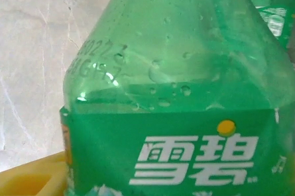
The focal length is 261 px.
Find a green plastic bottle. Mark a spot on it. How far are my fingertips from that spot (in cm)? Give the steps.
Where the fingertips would meet: at (182, 159), depth ≈ 9.3 cm
Green plastic bottle: at (184, 100), depth ≈ 5.5 cm
Forward = object depth - fingertip depth = 5.5 - 9.3 = -3.8 cm
Right of the fingertips ≈ 0.0 cm
Down from the fingertips ≈ -2.7 cm
Straight-line distance = √(forward² + right² + down²) = √((-3.8)² + 0.0² + (-2.7)²) = 4.7 cm
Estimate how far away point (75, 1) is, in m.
0.178
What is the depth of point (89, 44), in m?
0.067
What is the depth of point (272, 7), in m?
0.176
